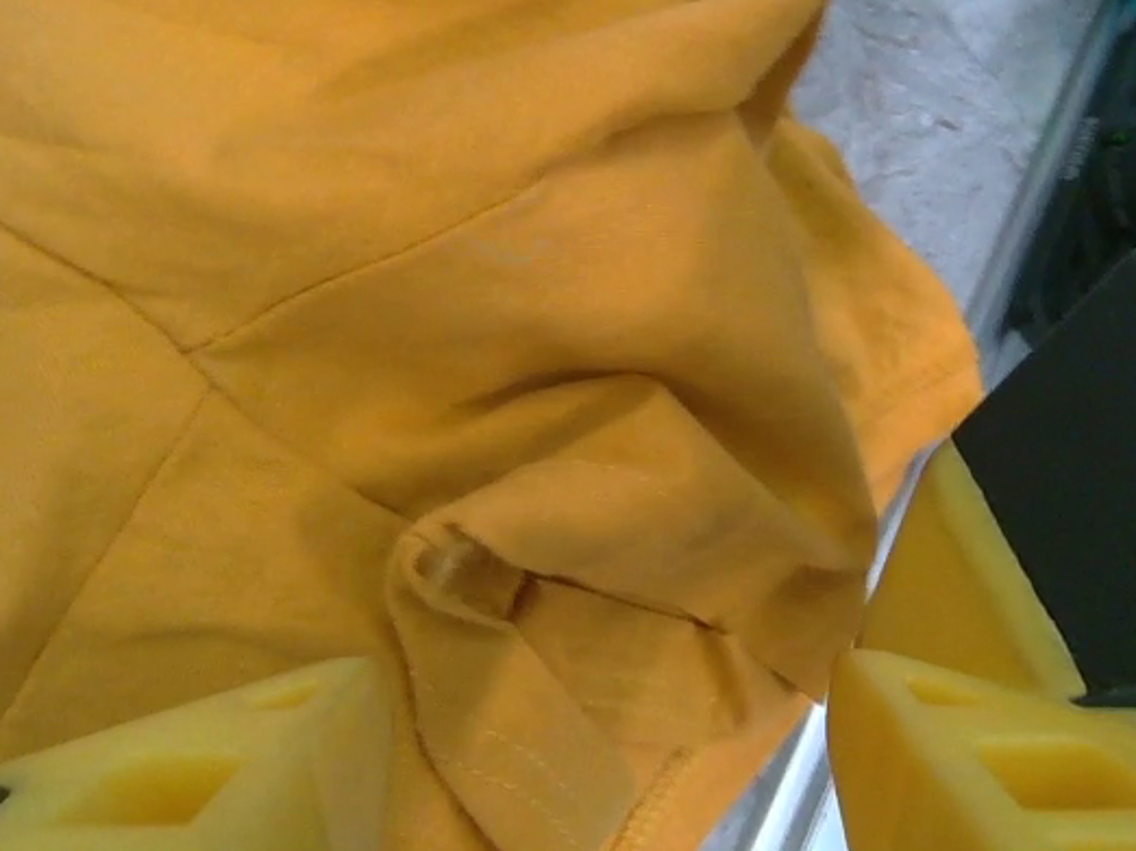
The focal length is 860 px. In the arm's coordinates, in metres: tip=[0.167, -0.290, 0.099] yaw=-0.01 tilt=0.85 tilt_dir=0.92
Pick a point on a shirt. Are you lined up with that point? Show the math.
Shirt: pixel (540, 512)
Going straight down, the gripper lands at: (457, 664)
Offset right in the picture ≈ 0.012 m
Offset up in the picture ≈ 0.022 m
Picture right, in the arm's axes = (cos(yaw), sin(yaw)) = (cos(-0.01), sin(-0.01)) = (1.000, -0.010)
Picture up, in the arm's axes = (-sin(yaw), cos(yaw)) = (0.010, 1.000)
Move = offset right × picture right + offset up × picture up = 0.012 × (1.000, -0.010) + 0.022 × (0.010, 1.000) = (0.012, 0.022) m
Goal = tip + move = (0.167, -0.290) + (0.012, 0.022) = (0.179, -0.268) m
Distance to move = √(0.012² + 0.022²) = 0.025 m
Lined up (within 0.02 m)? 0.025 ≥ 0.02, so no
